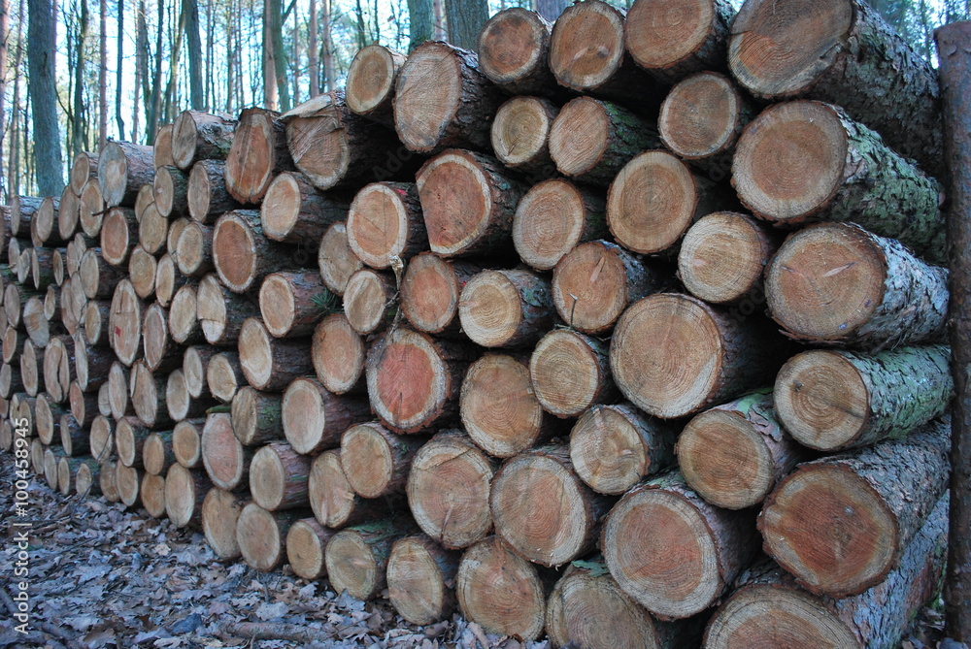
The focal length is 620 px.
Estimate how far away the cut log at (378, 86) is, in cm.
292.9
